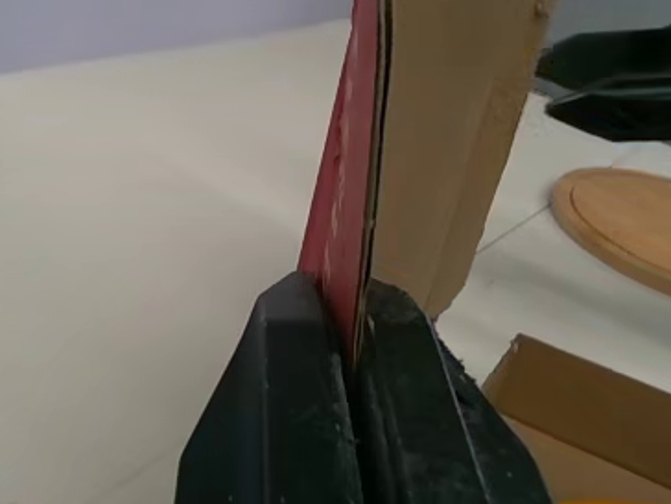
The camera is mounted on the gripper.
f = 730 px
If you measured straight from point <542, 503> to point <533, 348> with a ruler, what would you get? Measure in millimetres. It comes to 275 mm.
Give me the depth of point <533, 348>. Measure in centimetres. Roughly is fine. I'd estimate 33 cm.
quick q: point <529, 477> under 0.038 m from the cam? No.
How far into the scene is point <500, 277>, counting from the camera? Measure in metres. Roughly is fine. That's 0.47 m.
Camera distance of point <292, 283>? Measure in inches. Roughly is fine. 3 in.
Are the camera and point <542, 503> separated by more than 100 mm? No.
